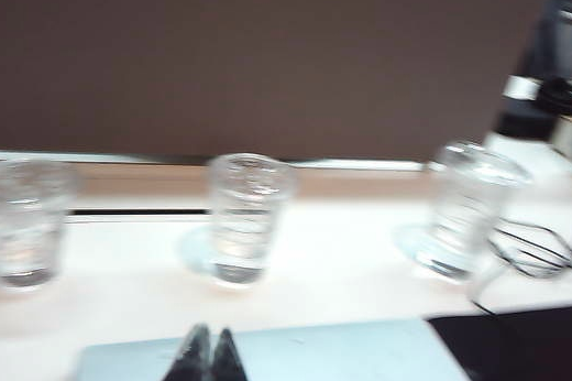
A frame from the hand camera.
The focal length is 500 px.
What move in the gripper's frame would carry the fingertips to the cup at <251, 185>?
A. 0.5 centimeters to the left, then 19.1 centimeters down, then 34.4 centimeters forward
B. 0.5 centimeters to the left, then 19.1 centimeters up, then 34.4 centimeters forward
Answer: A
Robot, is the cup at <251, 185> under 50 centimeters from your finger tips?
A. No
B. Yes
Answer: B
